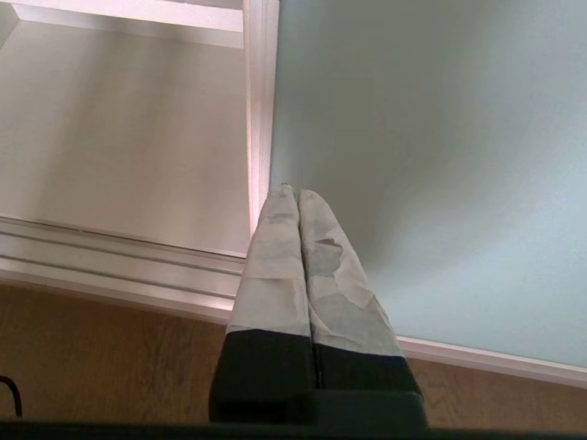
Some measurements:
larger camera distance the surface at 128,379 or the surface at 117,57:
The surface at 117,57
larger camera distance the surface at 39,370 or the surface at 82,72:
The surface at 82,72
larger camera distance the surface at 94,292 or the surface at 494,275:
The surface at 94,292
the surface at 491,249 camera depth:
36 cm
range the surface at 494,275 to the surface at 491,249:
6 cm
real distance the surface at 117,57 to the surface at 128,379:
65 cm
